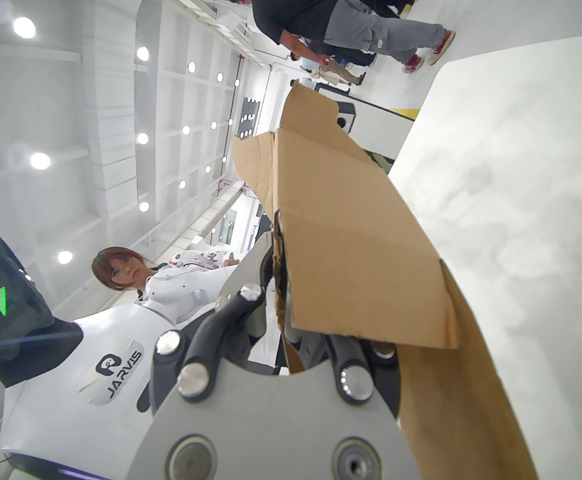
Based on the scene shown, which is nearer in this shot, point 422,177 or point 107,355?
point 107,355

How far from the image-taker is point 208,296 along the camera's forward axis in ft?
1.859

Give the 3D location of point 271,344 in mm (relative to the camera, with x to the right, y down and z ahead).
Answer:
(-53, 464, 841)

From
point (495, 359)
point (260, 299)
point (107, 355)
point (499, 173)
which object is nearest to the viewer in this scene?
point (260, 299)

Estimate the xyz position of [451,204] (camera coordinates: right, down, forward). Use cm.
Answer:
(28.1, -3.9, 34.7)

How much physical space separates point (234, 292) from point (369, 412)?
0.201ft

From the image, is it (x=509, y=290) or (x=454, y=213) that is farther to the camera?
(x=454, y=213)

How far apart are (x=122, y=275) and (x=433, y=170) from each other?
41.29 inches

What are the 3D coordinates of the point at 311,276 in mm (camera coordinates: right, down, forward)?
(8, 16, 70)

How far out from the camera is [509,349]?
20.5 centimetres

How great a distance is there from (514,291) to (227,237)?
6247mm

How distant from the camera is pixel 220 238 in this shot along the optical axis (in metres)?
6.186

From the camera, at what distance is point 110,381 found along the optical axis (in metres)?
0.294

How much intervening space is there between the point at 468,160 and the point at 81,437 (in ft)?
2.298

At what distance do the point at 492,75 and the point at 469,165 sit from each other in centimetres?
15.8

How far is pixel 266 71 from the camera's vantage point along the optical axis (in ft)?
19.573

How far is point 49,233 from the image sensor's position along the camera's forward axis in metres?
3.279

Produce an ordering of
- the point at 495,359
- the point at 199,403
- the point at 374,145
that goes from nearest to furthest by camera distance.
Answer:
1. the point at 199,403
2. the point at 495,359
3. the point at 374,145

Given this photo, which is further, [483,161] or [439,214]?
[439,214]

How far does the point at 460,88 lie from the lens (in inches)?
14.99

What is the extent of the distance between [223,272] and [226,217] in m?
5.827

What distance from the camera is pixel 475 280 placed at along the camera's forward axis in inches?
10.71

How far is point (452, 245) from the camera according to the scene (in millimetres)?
326
